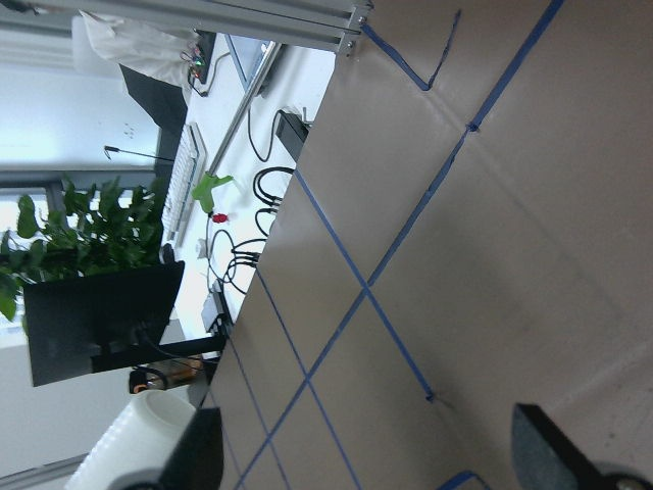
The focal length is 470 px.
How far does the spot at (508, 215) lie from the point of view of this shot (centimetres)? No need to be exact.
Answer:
approx. 43 cm
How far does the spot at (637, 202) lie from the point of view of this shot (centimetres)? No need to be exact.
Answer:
approx. 34 cm
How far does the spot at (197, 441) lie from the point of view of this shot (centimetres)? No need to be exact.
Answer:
approx. 12 cm
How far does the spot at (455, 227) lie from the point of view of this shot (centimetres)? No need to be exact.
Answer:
approx. 49 cm
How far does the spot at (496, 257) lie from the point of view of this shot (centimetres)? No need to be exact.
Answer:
approx. 45 cm
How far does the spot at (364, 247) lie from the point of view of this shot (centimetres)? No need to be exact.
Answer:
approx. 61 cm
